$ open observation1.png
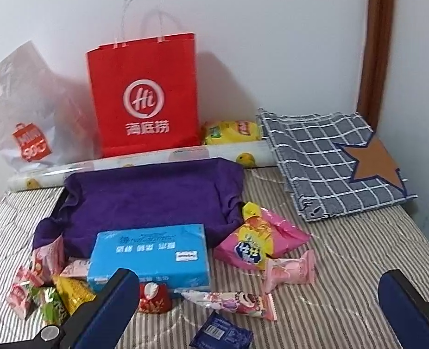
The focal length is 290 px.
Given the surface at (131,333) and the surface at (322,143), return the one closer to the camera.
the surface at (131,333)

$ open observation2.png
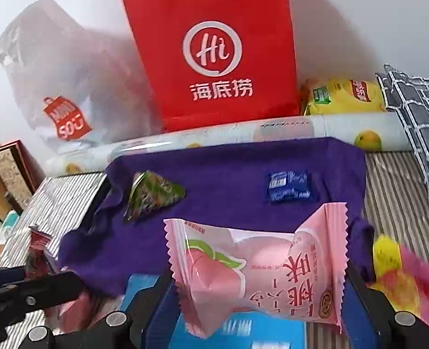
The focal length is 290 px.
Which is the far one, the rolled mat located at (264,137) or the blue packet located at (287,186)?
the rolled mat

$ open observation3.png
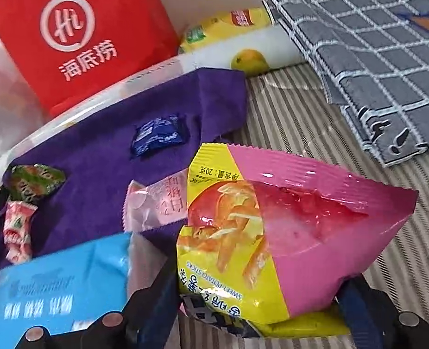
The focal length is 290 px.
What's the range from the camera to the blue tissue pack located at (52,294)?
approx. 14.2cm

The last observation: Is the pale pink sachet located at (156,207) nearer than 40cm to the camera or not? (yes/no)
yes

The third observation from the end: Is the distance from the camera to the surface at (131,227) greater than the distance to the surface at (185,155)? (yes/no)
no

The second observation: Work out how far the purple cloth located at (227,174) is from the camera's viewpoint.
approx. 39.0cm

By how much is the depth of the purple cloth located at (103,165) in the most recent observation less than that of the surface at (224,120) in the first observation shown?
43.0cm

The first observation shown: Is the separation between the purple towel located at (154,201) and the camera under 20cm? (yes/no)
no

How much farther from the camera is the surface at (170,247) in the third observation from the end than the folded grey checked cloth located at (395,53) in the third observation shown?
11.9cm

